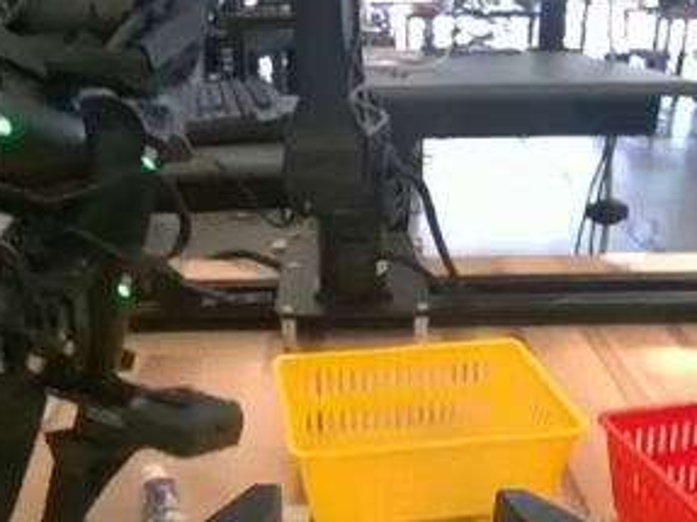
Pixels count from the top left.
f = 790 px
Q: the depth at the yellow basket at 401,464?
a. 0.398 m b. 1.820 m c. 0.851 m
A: a. 0.398 m
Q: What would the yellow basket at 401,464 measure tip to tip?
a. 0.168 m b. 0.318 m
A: a. 0.168 m
